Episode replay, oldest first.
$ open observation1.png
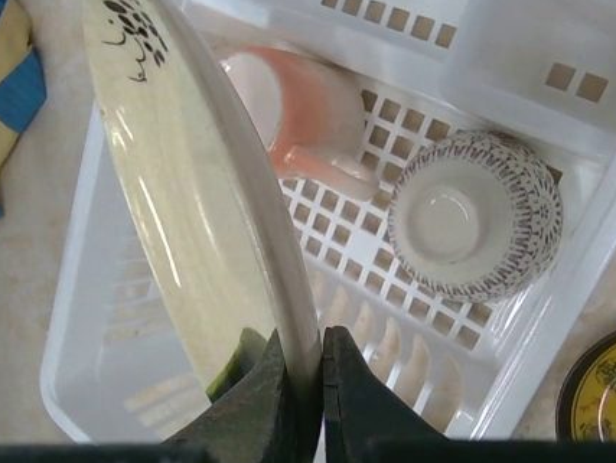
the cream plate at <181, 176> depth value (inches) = 7.1
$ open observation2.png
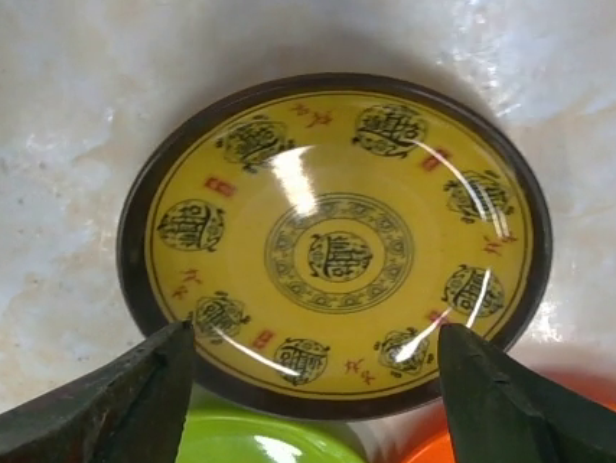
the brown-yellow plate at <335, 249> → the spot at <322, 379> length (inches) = 2.6
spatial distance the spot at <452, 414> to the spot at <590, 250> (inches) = 4.8
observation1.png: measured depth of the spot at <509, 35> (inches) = 13.9
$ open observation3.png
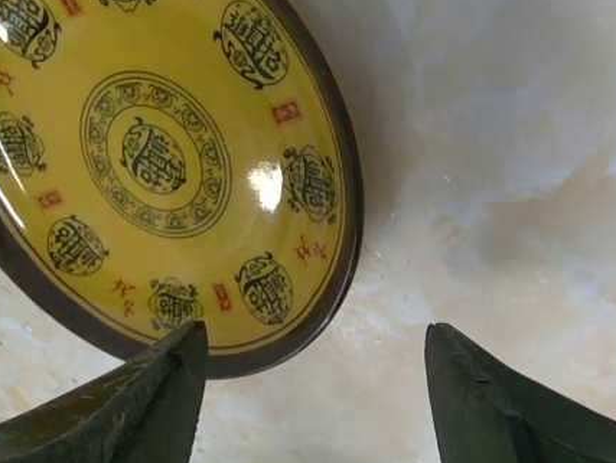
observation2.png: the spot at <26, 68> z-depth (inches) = 7.0
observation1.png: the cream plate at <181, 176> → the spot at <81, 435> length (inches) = 12.7
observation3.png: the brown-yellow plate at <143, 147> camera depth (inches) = 7.1
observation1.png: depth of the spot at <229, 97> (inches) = 4.7
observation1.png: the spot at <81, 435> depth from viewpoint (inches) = 16.7
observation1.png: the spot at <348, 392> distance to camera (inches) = 3.7
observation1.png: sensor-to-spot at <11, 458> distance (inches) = 1.3
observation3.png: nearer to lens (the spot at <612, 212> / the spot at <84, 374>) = spot at <612, 212>
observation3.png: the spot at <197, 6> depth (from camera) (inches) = 6.0
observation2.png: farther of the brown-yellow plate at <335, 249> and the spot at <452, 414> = brown-yellow plate at <335, 249>
